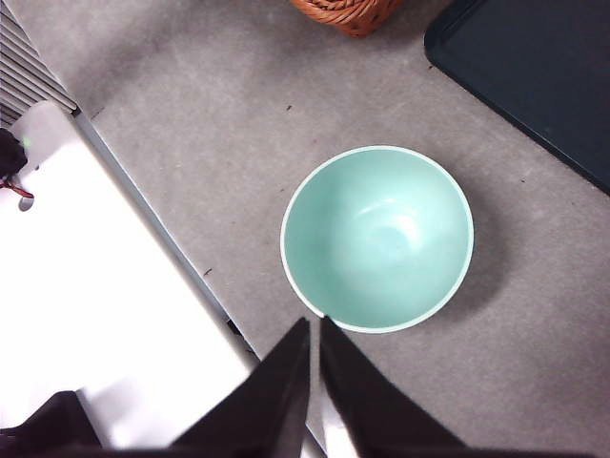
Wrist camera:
What's the camera depth reading for the spot at pixel (534, 200)?
[A] 47.2 cm
[B] 29.7 cm
[C] 18.7 cm
B
Can you tell how far the spot at pixel (58, 35) is from the camera?
[A] 23.7 cm
[B] 50.1 cm
[C] 11.2 cm
B
how far away is the spot at pixel (524, 138) from the camera in this shot
[A] 31.1 cm
[B] 15.1 cm
[C] 63.7 cm
A
Estimate the distance from the camera to the spot at pixel (371, 121).
[A] 35.1 cm
[B] 57.2 cm
A
From this vantage point, how far off is the spot at pixel (25, 425)?
[A] 33.1 cm
[B] 18.7 cm
A
I want to know how far the spot at pixel (345, 398) is from the camera.
[A] 20.4 cm
[B] 7.9 cm
[C] 12.7 cm
B
